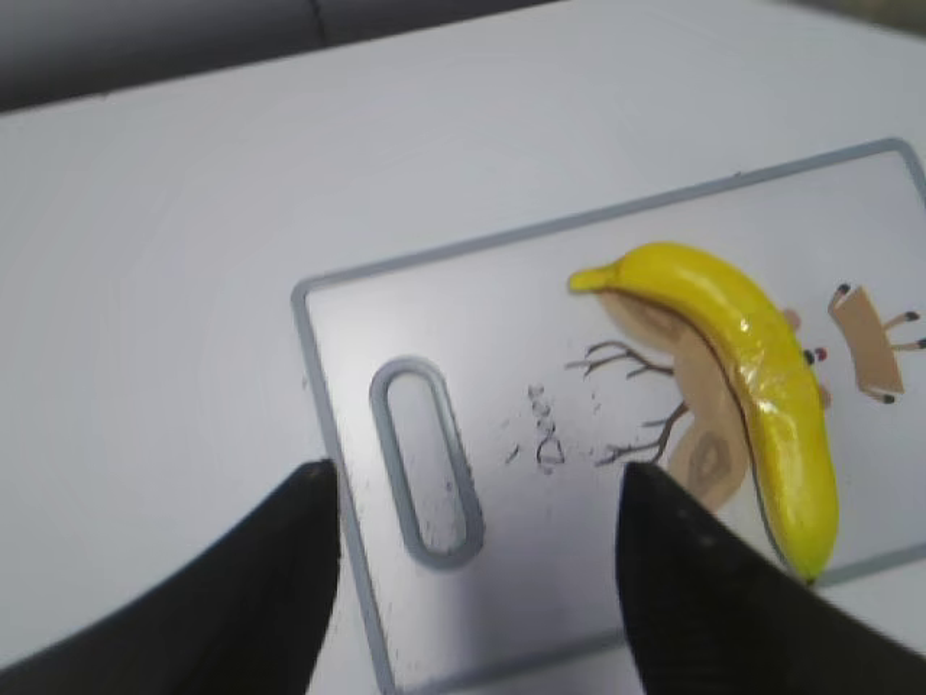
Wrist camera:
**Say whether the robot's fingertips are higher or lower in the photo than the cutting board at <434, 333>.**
Lower

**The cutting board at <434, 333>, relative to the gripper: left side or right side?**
Left

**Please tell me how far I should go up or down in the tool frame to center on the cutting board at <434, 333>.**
64 millimetres down

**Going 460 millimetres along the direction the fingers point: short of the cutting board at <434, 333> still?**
Nope

